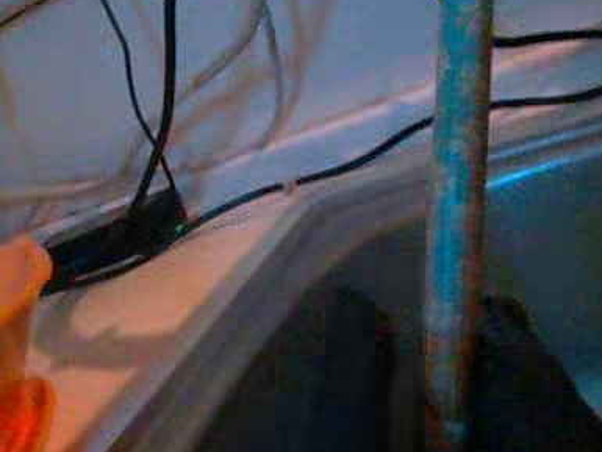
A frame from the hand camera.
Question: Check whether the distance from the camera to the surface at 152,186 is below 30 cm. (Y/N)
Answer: N

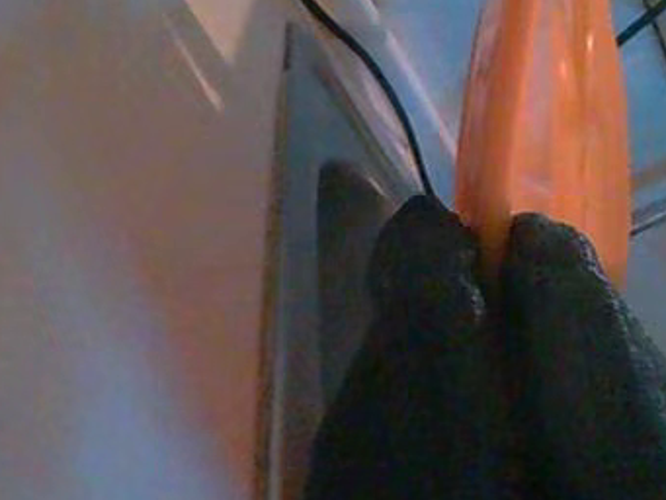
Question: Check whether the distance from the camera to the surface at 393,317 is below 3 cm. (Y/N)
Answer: N

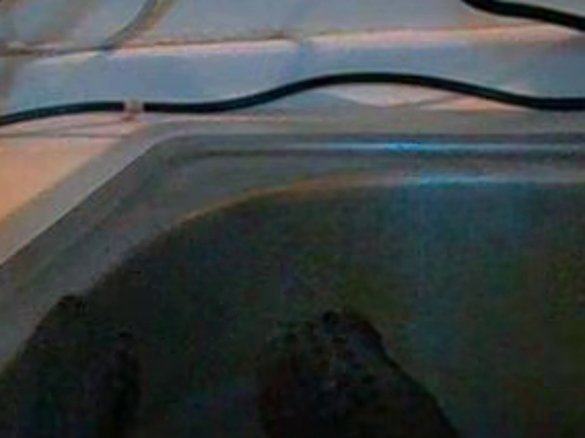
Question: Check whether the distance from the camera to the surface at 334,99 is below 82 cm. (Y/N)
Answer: Y

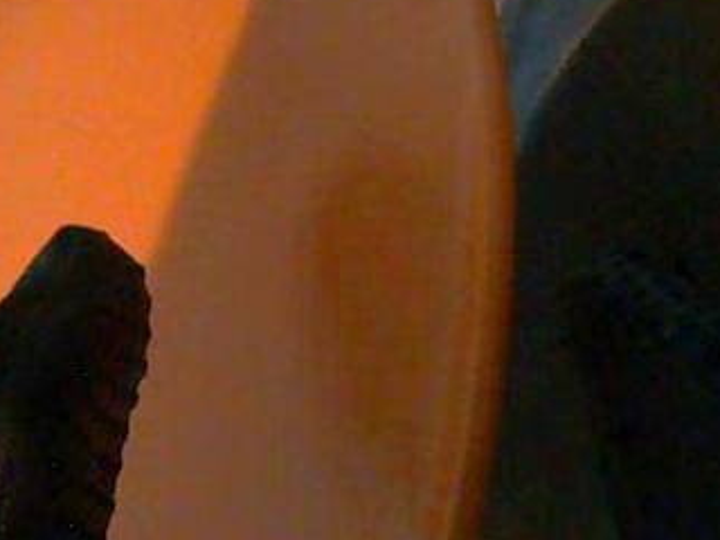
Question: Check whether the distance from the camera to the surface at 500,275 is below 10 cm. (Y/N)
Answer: Y

